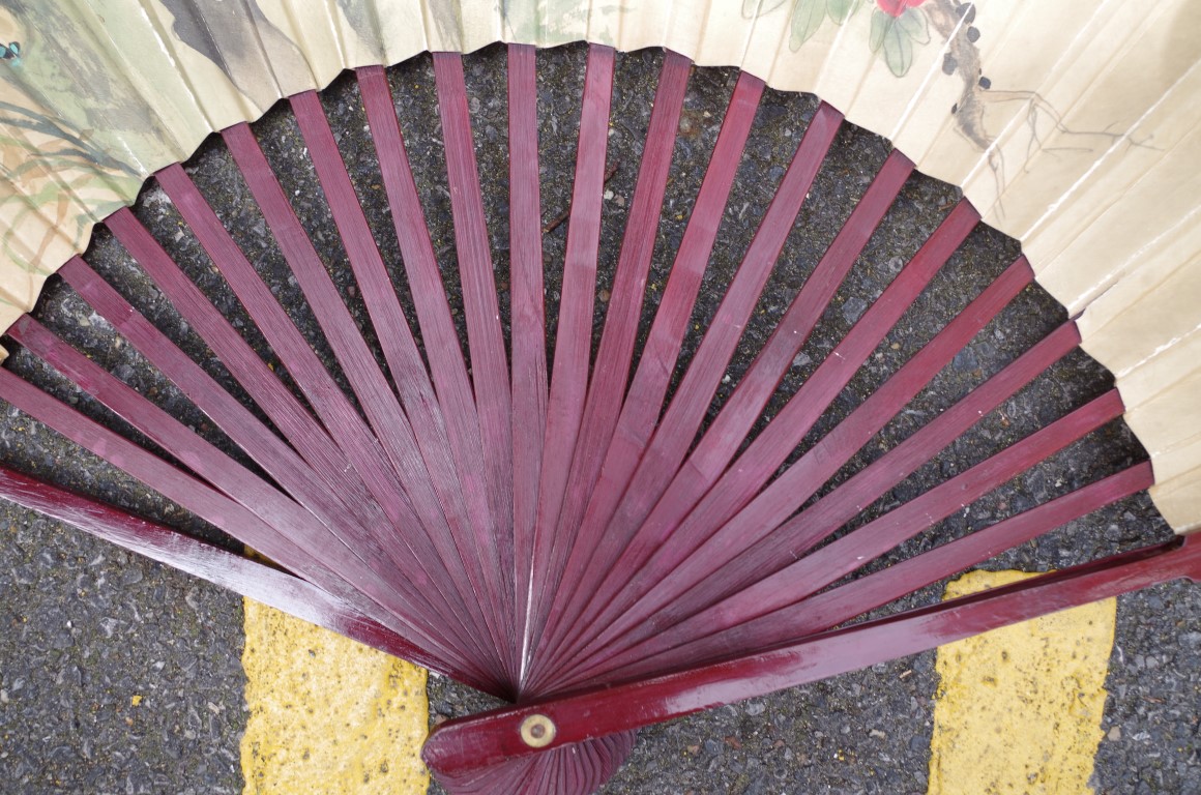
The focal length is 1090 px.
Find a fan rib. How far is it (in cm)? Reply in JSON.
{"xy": [527, 323], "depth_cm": 61.6}
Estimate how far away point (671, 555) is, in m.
0.603
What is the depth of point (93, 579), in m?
0.697
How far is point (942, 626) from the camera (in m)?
0.601
